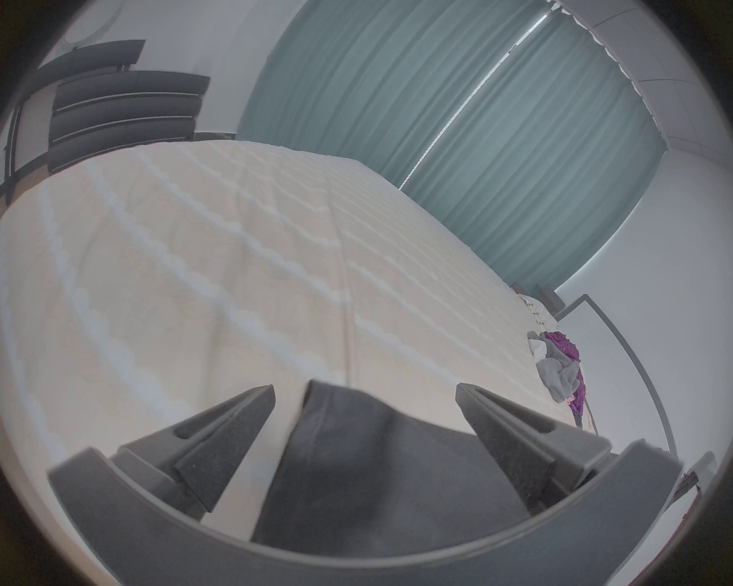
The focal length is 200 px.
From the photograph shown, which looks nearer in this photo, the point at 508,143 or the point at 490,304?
the point at 490,304

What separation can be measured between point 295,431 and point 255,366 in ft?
0.161

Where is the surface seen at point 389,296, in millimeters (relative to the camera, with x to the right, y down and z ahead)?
(31, 4, 261)

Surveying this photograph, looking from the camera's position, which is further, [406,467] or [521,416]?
[406,467]

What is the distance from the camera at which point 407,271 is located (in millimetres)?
346

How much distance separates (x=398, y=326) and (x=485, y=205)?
1.565m

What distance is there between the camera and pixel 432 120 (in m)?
1.099

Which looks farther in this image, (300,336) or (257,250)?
(257,250)

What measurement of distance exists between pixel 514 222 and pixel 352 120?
4.948 ft

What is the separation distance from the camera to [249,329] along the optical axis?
0.426 ft

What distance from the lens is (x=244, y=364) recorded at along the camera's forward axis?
0.113 meters

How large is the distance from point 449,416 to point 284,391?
16.8cm

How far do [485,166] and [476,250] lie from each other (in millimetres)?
671

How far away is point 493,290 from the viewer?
72.8 centimetres

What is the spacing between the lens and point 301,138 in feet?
4.557

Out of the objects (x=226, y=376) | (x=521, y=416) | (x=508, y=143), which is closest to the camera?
(x=521, y=416)

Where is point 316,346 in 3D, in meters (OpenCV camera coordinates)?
(-0.040, 0.043, 0.154)

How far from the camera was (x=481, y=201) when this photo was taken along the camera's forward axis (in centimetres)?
130.0

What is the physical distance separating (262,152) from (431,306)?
50.3 centimetres

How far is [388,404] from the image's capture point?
0.482ft

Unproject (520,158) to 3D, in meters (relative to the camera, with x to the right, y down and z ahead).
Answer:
(1.136, -0.993, 1.044)

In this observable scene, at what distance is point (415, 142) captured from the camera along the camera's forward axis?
1.217 metres

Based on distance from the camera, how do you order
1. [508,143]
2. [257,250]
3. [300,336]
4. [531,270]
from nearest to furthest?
1. [300,336]
2. [257,250]
3. [508,143]
4. [531,270]
